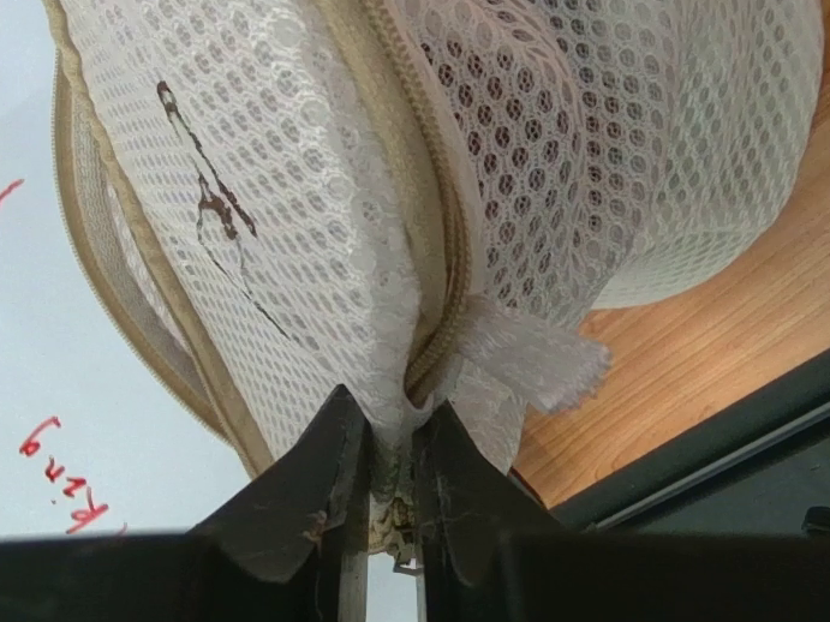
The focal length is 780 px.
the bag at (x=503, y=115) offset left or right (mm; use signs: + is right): +17
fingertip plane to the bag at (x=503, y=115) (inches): 0.7
